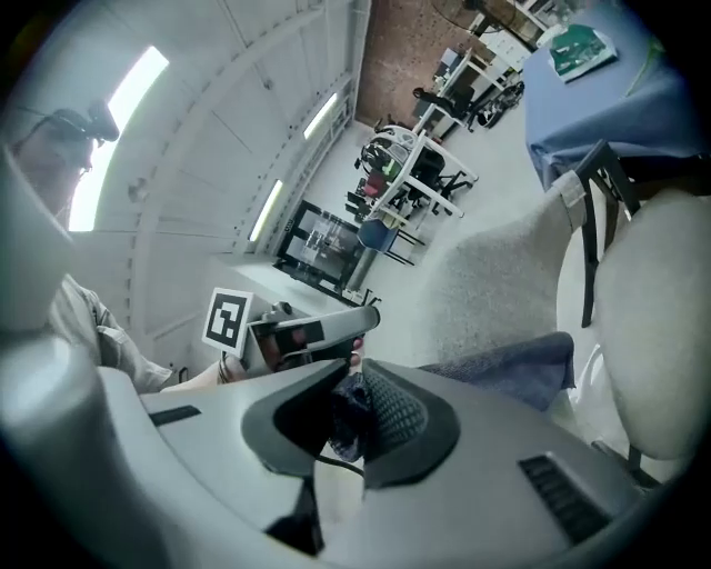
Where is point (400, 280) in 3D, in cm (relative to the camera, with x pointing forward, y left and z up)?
(234.3, -63.2, -2.3)

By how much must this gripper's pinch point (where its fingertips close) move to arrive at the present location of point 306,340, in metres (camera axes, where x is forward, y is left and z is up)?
(0.042, 0.040, -0.005)

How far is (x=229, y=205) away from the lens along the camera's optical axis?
2211mm

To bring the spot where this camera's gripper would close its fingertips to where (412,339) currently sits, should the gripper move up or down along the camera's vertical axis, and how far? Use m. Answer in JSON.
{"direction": "down", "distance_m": 0.503}

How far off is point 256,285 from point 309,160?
3434mm

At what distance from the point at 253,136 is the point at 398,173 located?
2.27m

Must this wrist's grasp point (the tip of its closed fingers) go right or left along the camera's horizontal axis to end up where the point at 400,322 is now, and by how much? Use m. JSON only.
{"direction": "right", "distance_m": 0.502}

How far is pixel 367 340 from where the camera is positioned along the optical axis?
2.45 m

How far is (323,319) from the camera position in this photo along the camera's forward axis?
15.0 centimetres

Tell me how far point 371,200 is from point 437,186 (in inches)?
43.99

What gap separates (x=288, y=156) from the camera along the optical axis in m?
2.73

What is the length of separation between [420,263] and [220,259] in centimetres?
308.0

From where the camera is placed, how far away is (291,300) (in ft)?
8.12

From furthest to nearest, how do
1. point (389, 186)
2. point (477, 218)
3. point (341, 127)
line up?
point (341, 127)
point (389, 186)
point (477, 218)

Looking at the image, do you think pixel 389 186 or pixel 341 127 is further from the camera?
pixel 341 127

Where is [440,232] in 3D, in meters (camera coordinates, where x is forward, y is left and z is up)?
(1.798, -0.981, 0.537)

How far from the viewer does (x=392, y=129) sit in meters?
1.27

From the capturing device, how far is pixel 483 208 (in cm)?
119.5

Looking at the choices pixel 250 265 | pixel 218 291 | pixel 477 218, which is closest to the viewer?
pixel 218 291

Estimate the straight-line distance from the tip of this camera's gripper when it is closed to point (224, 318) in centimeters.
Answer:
14.3

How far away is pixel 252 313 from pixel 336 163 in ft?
17.58

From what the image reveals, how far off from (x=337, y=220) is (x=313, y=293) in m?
2.60

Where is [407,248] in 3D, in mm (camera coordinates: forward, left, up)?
(2632, -827, 497)

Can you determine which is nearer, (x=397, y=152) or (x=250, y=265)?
(x=397, y=152)

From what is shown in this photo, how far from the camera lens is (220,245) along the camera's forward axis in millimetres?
2462

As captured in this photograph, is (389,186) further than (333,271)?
No

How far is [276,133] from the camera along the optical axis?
2220 mm
